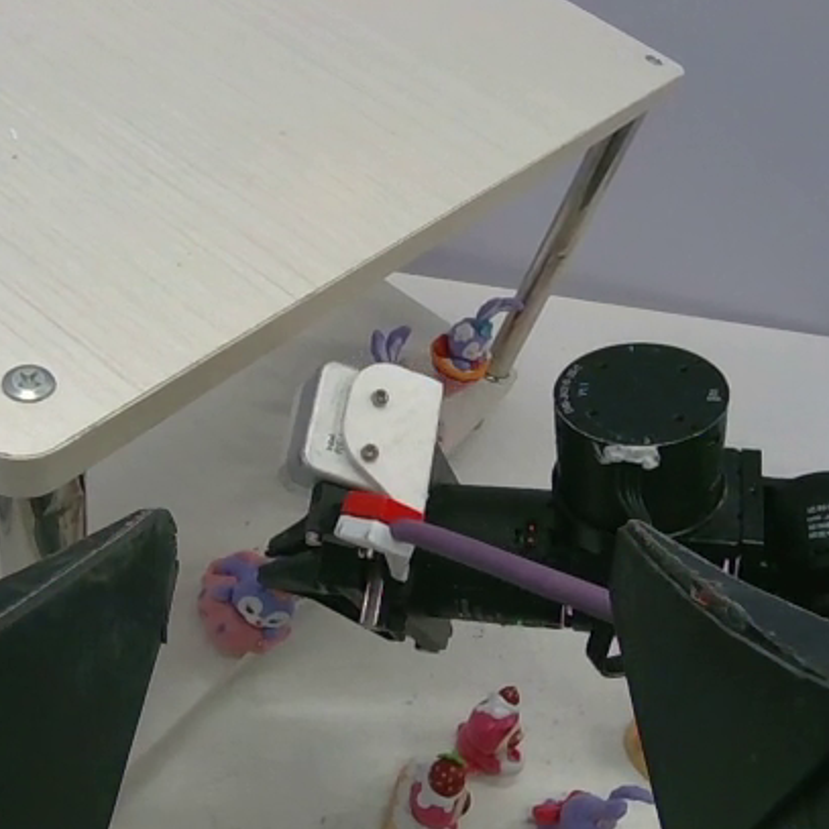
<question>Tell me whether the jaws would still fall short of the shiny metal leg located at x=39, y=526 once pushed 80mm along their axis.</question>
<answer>No</answer>
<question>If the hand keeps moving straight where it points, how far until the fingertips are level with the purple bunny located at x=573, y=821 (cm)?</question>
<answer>It's 4.7cm.</answer>
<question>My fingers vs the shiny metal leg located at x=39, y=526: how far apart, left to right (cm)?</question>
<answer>For the shiny metal leg located at x=39, y=526: 10.0cm to the left.</answer>
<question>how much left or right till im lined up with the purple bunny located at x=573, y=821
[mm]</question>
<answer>Best guess: 98mm to the right.</answer>
